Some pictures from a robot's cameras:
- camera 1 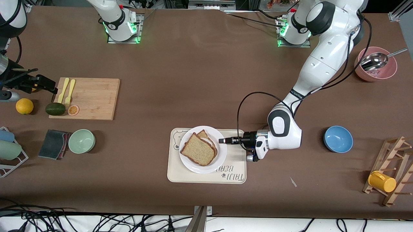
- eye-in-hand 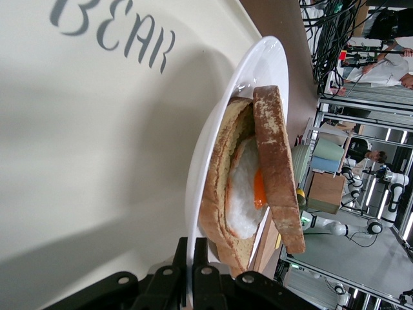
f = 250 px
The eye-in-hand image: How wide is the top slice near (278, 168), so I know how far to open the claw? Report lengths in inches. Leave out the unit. 0.8
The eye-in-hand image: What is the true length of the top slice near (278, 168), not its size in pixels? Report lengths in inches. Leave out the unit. 4.9
